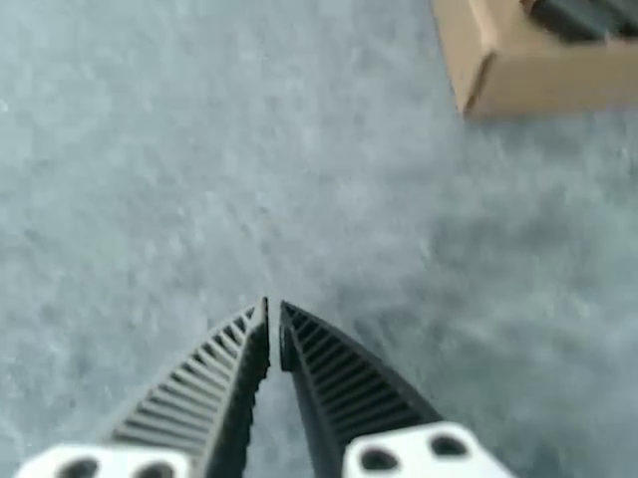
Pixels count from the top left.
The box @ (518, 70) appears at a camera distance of 0.17 metres.
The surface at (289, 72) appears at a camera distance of 0.21 metres.
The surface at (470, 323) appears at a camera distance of 0.17 metres.
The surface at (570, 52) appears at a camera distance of 0.16 metres.
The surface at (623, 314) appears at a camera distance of 0.16 metres.
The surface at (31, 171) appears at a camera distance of 0.20 metres.
